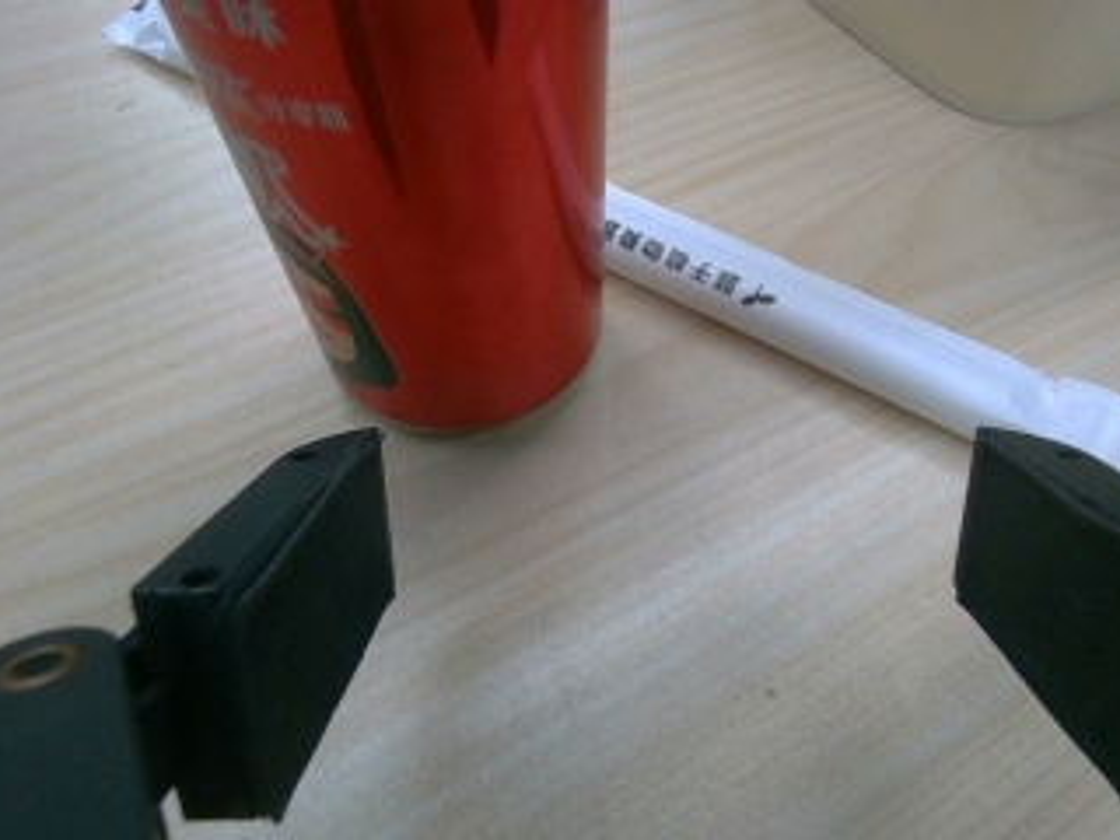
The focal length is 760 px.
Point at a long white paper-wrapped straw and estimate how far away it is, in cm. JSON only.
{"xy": [901, 358], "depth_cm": 15.0}
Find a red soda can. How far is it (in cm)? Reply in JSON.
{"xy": [411, 110], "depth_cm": 8.9}
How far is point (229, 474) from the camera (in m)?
0.143
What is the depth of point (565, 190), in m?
0.113
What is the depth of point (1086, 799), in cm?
11.6
